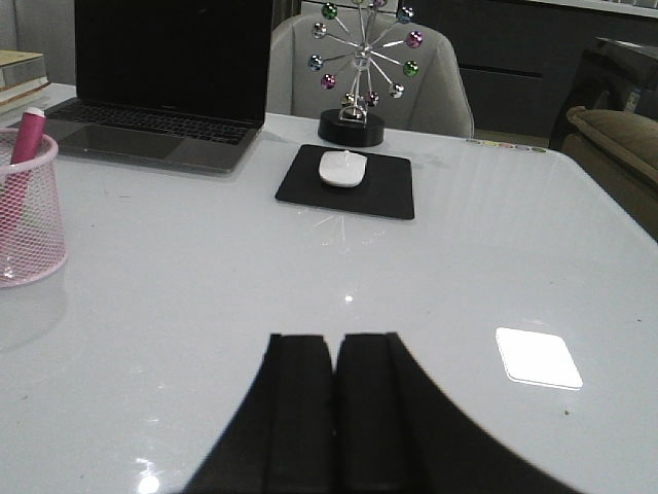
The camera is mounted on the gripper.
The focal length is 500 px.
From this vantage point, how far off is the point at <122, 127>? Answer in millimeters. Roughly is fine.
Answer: 709 mm
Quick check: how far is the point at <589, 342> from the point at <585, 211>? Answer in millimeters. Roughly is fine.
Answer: 296 mm
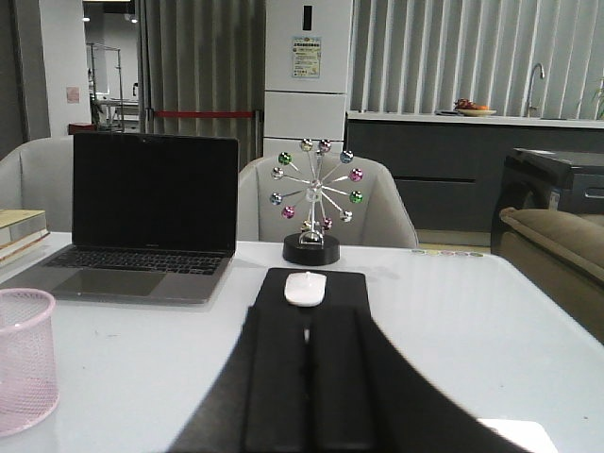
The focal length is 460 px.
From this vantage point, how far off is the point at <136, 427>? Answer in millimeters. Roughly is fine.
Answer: 409 mm
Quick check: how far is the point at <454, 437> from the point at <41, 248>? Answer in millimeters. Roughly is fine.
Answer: 920 mm
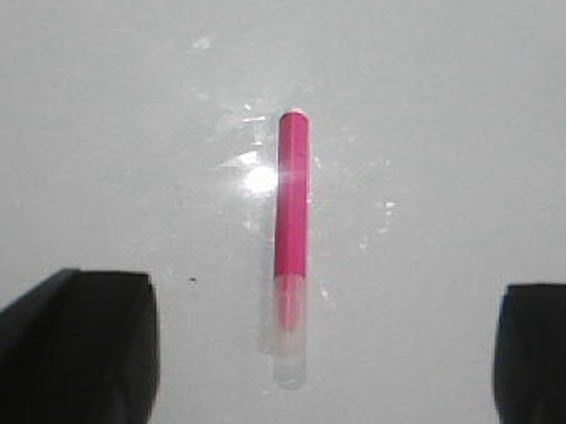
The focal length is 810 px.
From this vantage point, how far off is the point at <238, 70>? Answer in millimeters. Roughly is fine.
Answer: 461 mm
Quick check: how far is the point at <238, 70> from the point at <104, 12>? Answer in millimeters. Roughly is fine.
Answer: 92 mm
